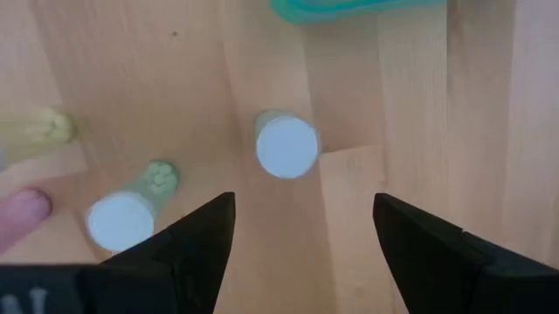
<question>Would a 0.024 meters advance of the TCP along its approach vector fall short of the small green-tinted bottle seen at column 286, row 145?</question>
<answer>no</answer>
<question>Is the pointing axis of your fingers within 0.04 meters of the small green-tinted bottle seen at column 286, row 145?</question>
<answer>yes</answer>
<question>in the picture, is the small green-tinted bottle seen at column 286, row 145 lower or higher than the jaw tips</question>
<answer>higher</answer>
